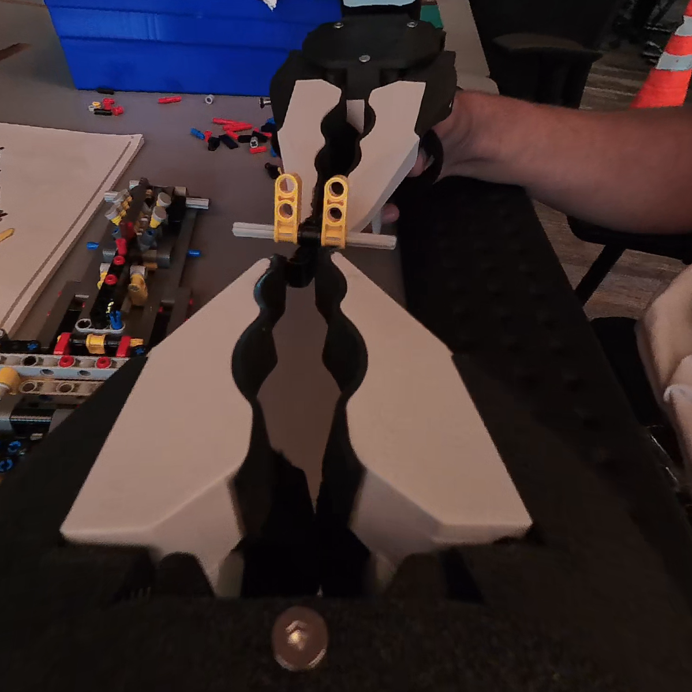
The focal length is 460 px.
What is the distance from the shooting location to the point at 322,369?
10.08 inches

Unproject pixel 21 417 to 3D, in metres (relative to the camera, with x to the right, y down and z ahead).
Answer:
(-0.133, 0.028, 0.179)

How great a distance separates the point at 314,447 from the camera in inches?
8.85

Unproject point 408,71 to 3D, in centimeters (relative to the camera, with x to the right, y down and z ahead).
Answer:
(2.9, -13.9, 22.8)

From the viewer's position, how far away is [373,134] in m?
0.202

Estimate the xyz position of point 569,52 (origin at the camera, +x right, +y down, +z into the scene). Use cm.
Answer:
(41.8, -56.5, 89.2)

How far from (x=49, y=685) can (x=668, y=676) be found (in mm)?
65

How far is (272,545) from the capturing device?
0.192 m

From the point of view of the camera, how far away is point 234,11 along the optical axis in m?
0.417

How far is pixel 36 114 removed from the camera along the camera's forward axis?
399 millimetres

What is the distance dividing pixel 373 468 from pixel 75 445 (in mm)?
49

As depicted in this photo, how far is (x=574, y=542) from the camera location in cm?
6.8

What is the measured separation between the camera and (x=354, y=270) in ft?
0.409

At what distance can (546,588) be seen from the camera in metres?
0.063

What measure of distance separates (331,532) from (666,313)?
297 mm
